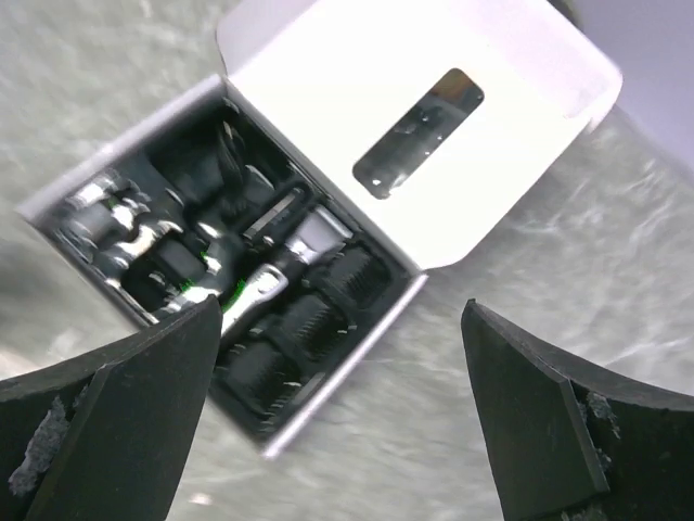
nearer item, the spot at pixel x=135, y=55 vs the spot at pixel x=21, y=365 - the spot at pixel x=21, y=365
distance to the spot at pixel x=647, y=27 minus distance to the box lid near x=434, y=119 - 9.1 centimeters
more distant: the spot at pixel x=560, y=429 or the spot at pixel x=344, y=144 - the spot at pixel x=344, y=144
